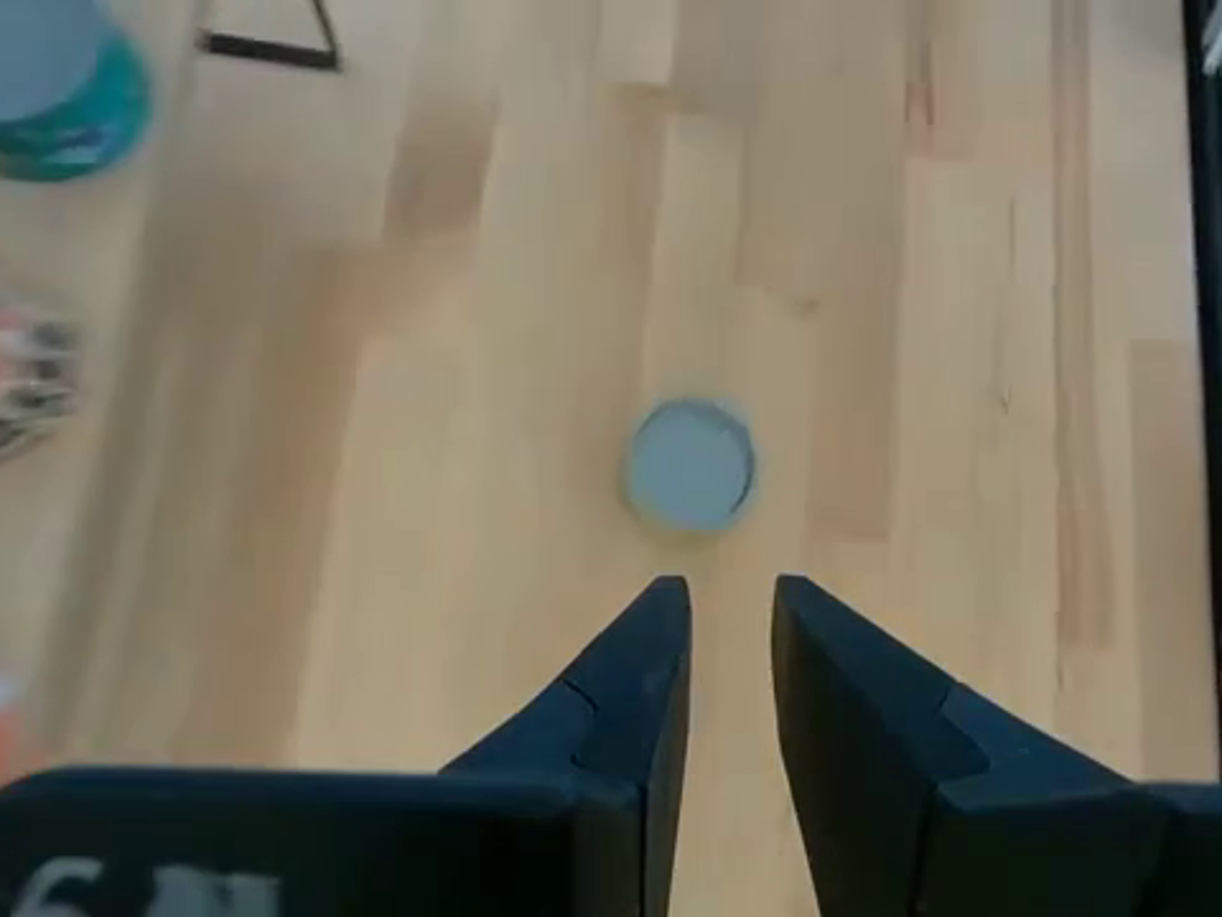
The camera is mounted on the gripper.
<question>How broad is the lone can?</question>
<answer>~64 millimetres.</answer>
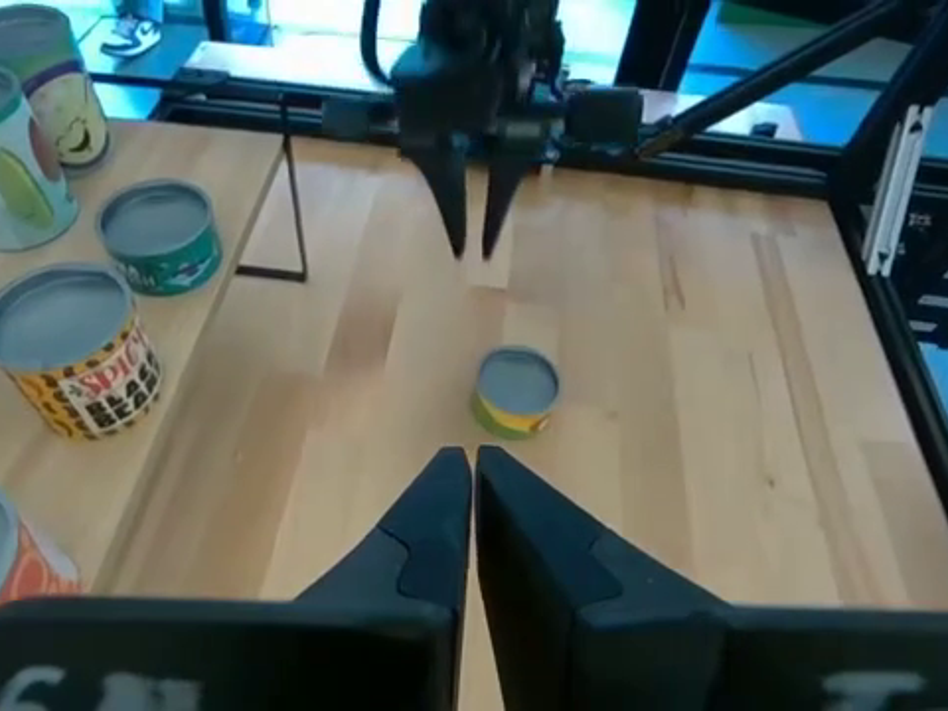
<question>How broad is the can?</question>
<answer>~61 millimetres.</answer>
